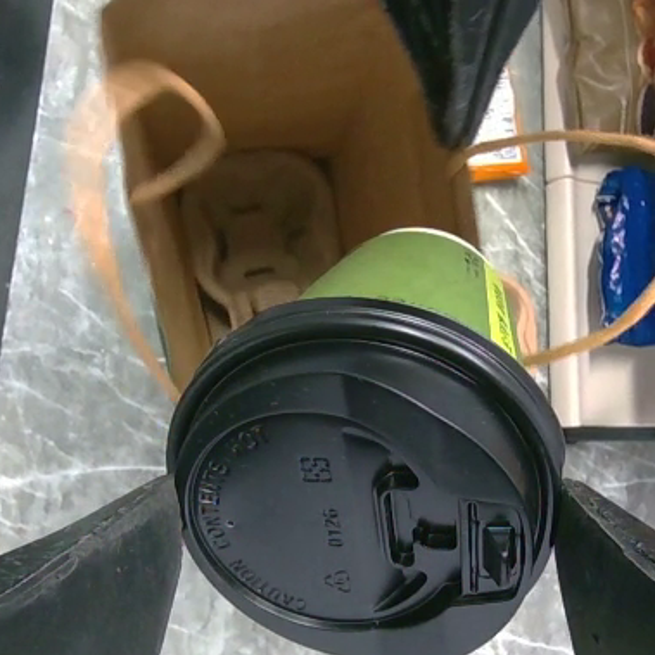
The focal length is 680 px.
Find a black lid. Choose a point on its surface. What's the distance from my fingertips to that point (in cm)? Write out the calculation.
Where the fingertips would meet: pixel (367, 495), depth ≈ 14.9 cm
Black lid: pixel (365, 457), depth ≈ 13.2 cm
Ahead = object depth - fingertip depth = 13.2 - 14.9 = -1.7 cm
Right of the fingertips ≈ 0.0 cm
Down from the fingertips ≈ -1.0 cm
Total distance = √(ahead² + right² + down²) = √((-1.7)² + 0.0² + (-1.0)²) = 2.0 cm
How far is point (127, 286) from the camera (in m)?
0.496
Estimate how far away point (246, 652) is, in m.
0.519
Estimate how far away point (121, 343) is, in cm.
49.2
